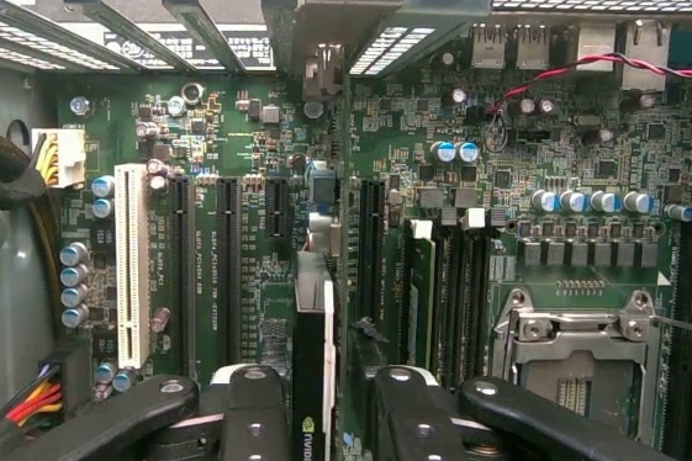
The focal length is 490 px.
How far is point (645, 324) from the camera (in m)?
0.213
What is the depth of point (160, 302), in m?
0.214
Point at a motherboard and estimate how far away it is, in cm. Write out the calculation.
Location: (482, 239)
Edge pixels: (62, 278), (678, 234)
Apparent size = sqrt((678 - 62)^2 + (278 - 234)^2) = 618 px
True size ≈ 27.0 cm
Depth = focal length * true size / apparent size = 490 * 27.0 / 618 = 21.4 cm
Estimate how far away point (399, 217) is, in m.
0.211
